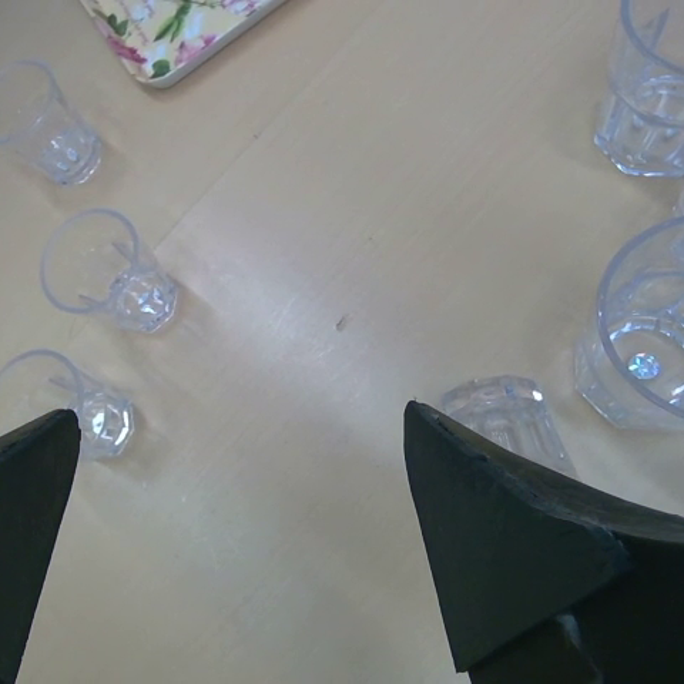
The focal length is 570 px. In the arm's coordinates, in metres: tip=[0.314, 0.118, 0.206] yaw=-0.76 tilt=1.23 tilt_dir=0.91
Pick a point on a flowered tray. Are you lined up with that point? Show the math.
Flowered tray: pixel (160, 36)
Going straight down, the gripper lands at: (341, 486)
Gap right in the picture ≈ -0.119 m
Gap up in the picture ≈ 0.349 m
Picture right, in the arm's axes = (cos(yaw), sin(yaw)) = (cos(-0.76), sin(-0.76)) = (0.725, -0.689)
Picture up, in the arm's axes = (-sin(yaw), cos(yaw)) = (0.689, 0.725)
Move = gap right × picture right + gap up × picture up = -0.119 × (0.725, -0.689) + 0.349 × (0.689, 0.725) = (0.154, 0.335) m
Target = tip + move = (0.314, 0.118) + (0.154, 0.335) = (0.468, 0.453) m
Distance to move = √(0.154² + 0.335²) = 0.369 m
Lined up (within 0.02 m)? 0.369 ≥ 0.02, so no
